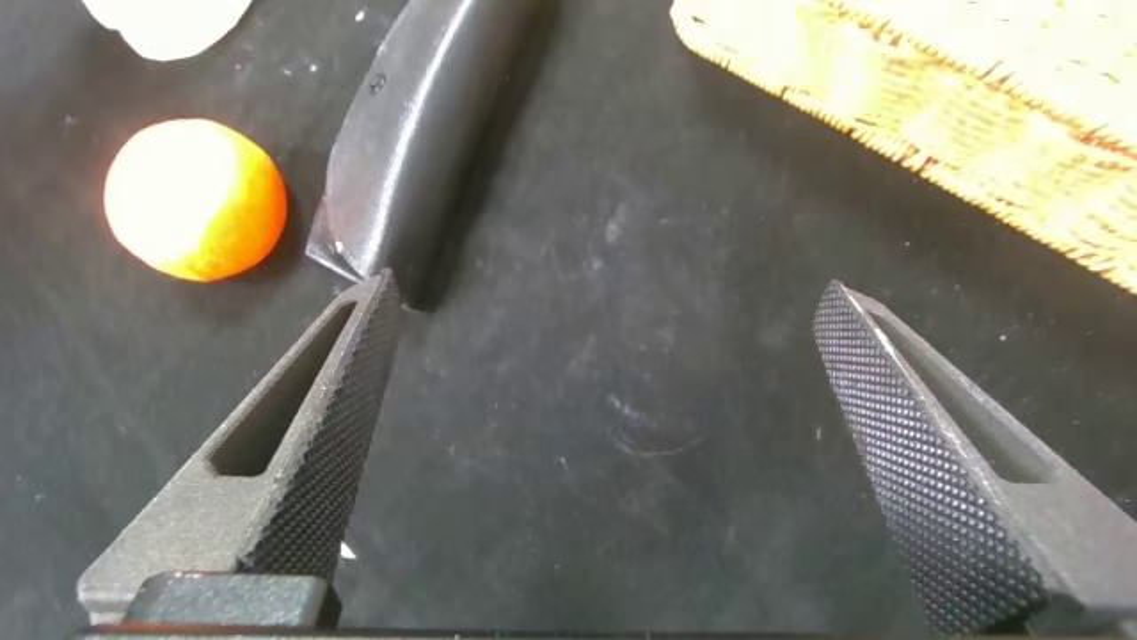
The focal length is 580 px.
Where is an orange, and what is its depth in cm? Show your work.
Location: (196, 201)
Endpoints: (160, 270), (230, 131)
Size in the image = √((230 − 160)² + (270 − 131)²) = 156 px
Actual size ≈ 7.2 cm
Depth = focal length × actual size / size in the image = 580 × 7.2 / 156 = 26.8 cm
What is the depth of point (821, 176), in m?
0.234
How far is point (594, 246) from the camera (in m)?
0.252
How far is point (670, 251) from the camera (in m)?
0.244
